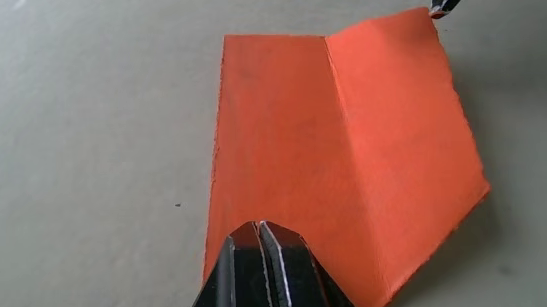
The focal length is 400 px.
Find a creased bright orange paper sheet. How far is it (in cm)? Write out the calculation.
Location: (344, 144)
Opposite edges: (215, 148), (482, 171)
Span in pixels = sqrt((482 - 215)**2 + (171 - 148)**2) = 268 px
Real span ~ 7.4 cm
Depth = focal length * real span / span in pixels = 400 * 7.4 / 268 = 11.0 cm
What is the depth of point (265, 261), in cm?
7.5
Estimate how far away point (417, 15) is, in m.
0.129
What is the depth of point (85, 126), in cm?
12.6
